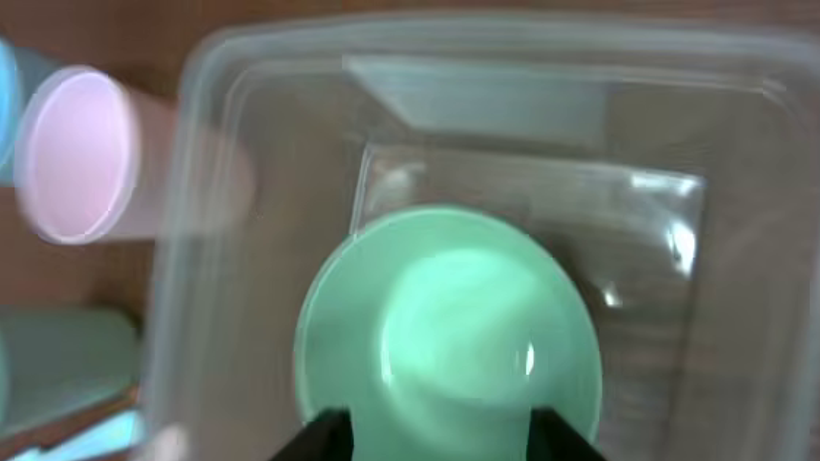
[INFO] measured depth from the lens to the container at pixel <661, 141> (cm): 18
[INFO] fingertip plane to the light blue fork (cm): 16
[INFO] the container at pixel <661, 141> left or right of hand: right
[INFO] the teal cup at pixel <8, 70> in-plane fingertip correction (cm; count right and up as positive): [-20, 6]
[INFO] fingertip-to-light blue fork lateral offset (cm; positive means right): -20
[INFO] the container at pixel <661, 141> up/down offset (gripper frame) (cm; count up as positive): 4
